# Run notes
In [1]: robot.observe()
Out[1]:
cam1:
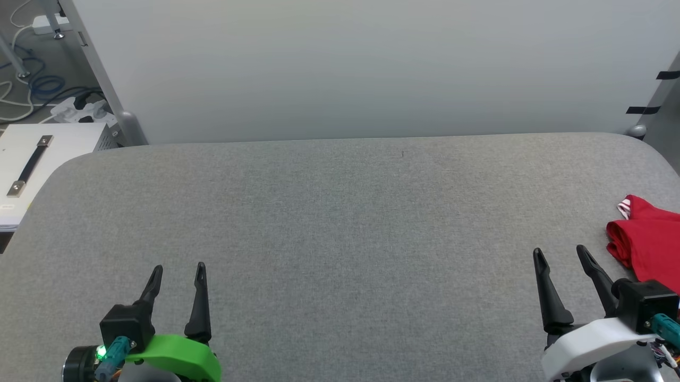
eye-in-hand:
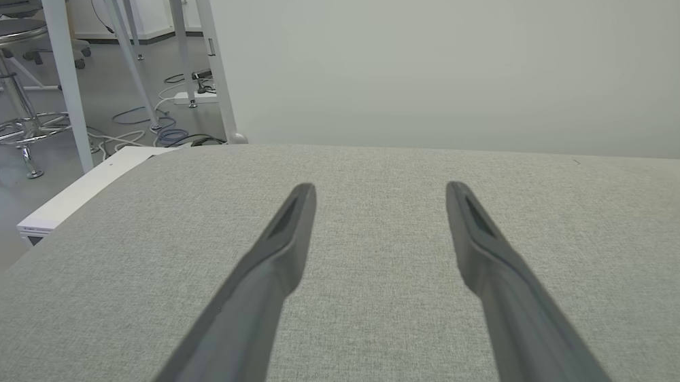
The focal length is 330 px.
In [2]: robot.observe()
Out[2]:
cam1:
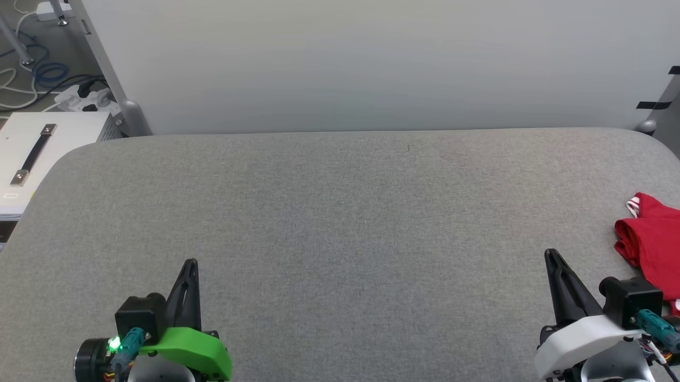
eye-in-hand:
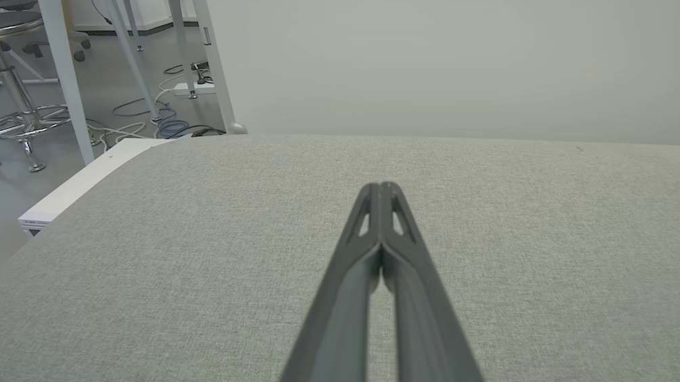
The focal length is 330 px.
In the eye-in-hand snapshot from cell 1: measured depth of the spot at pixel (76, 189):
0.79 m
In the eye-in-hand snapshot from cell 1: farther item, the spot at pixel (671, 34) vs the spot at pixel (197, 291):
the spot at pixel (671, 34)
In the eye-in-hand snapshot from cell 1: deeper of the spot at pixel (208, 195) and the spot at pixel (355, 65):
the spot at pixel (355, 65)
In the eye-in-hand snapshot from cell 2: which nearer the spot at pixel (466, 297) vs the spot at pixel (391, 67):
the spot at pixel (466, 297)
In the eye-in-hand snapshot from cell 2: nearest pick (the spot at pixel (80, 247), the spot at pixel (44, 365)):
the spot at pixel (44, 365)
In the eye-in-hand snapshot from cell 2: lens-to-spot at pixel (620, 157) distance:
0.40 m
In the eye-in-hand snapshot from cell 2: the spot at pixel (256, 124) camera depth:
0.79 m
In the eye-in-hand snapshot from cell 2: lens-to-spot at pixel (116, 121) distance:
1.48 m
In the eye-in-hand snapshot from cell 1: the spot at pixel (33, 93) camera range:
1.96 m
